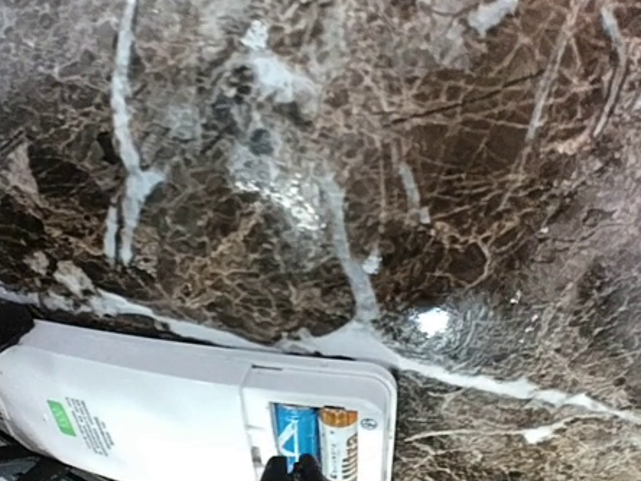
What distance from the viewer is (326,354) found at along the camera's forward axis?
0.405 feet

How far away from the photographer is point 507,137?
0.093 metres

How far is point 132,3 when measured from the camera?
0.096 metres

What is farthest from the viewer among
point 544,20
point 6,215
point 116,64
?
point 6,215

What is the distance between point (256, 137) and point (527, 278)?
0.222 ft

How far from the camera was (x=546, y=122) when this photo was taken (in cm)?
9.0

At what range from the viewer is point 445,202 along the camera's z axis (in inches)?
3.99

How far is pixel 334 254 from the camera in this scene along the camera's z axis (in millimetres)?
111

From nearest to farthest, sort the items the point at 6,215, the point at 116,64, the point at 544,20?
the point at 544,20, the point at 116,64, the point at 6,215

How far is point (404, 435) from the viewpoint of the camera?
0.428 feet

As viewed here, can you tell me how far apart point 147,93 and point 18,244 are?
70 millimetres

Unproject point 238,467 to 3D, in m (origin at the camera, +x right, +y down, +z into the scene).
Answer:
(-0.022, 0.063, 0.126)

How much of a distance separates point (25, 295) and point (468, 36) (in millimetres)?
147

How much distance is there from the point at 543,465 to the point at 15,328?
0.534 ft

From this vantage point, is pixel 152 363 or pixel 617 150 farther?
pixel 152 363

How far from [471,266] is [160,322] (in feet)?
0.272

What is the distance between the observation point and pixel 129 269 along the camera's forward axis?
0.126m

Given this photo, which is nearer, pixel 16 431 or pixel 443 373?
pixel 443 373

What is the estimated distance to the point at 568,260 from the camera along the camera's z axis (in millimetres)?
101

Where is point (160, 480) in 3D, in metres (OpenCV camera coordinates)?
(-0.049, 0.075, 0.136)

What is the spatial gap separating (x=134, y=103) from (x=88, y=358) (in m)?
0.070

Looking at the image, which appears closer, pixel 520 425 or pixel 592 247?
pixel 592 247

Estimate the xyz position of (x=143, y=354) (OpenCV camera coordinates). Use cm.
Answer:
(-4.7, 3.1, 12.3)
